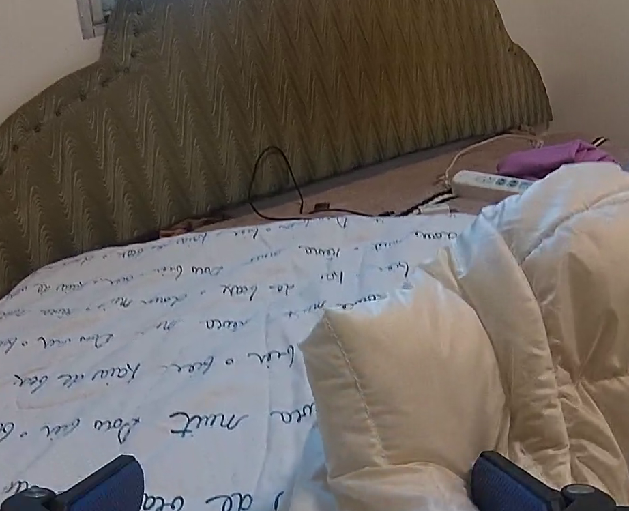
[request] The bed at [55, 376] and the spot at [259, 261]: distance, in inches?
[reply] 9.3 in.
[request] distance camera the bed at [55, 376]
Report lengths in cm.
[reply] 35.4 cm.
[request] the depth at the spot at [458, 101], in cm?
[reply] 146.5 cm.
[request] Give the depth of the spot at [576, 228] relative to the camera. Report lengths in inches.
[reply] 5.3 in.
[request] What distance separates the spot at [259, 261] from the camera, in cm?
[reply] 52.0 cm.
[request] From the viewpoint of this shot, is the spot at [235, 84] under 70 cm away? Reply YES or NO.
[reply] NO.
